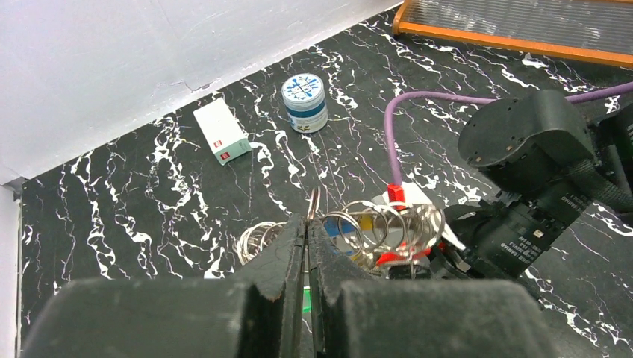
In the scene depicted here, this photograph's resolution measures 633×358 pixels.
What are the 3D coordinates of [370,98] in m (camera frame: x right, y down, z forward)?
(0.102, -0.142, 0.547)

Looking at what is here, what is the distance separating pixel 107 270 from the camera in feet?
1.469

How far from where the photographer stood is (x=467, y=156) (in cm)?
23.9

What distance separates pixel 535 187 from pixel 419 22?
0.496 meters

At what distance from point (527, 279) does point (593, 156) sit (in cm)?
20.2

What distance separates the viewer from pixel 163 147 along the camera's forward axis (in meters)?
0.561

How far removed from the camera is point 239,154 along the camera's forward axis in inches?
20.34

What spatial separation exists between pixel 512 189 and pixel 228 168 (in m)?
0.392

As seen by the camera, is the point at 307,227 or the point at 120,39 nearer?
the point at 307,227

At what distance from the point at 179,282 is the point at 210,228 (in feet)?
1.473

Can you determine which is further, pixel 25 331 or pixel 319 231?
pixel 25 331

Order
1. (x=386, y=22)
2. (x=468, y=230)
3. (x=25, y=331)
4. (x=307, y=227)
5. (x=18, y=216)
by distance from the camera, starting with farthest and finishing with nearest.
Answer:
(x=386, y=22) > (x=18, y=216) > (x=25, y=331) > (x=468, y=230) > (x=307, y=227)

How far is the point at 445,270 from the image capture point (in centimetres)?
25.8

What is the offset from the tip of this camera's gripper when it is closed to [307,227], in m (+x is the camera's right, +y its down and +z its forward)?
(0.001, 0.002, -0.005)

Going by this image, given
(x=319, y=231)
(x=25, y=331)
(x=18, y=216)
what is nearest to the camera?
(x=319, y=231)

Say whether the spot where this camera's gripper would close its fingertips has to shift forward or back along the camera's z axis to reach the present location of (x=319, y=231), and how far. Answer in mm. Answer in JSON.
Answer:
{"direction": "back", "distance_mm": 33}

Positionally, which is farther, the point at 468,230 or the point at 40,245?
the point at 40,245

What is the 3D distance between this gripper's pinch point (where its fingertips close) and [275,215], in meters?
0.310

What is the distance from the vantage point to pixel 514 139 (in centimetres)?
21.4

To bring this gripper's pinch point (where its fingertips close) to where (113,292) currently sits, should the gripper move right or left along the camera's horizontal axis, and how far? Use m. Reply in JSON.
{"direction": "left", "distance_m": 0.018}

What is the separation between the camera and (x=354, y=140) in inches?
19.87

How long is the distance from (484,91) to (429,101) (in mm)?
88

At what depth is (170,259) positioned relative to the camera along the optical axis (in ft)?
1.449

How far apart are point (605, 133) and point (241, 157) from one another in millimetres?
436

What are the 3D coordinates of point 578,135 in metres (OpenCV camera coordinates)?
(0.175, -0.031, 0.208)

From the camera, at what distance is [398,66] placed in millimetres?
579

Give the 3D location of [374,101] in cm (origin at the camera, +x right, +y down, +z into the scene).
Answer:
(10.7, -13.5, 54.3)
